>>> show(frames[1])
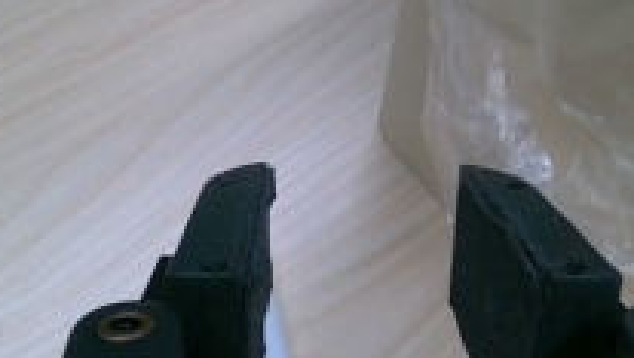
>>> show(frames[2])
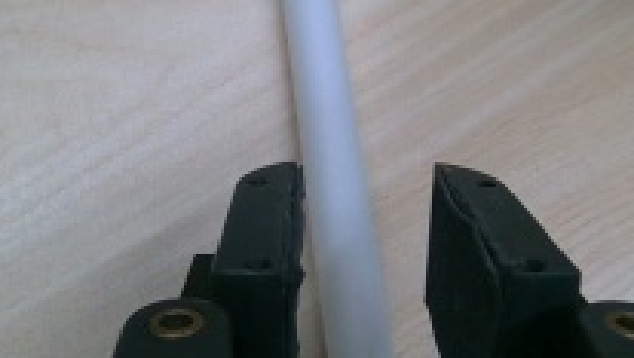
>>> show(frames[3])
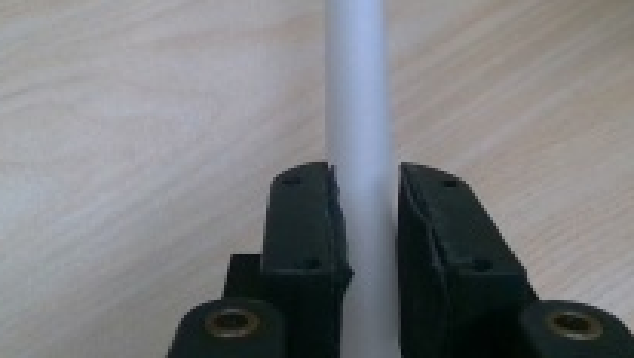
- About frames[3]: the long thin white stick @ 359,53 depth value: 5.1 inches.
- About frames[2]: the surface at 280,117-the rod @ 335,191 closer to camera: The rod @ 335,191.
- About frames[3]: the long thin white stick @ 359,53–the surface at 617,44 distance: 4.4 inches.
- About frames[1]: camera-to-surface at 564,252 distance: 3.2 inches.
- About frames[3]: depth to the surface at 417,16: 7.8 inches.
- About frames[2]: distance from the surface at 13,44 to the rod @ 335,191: 3.1 inches.
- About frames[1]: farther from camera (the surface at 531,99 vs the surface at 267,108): The surface at 267,108.
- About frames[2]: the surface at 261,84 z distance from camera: 5.8 inches.
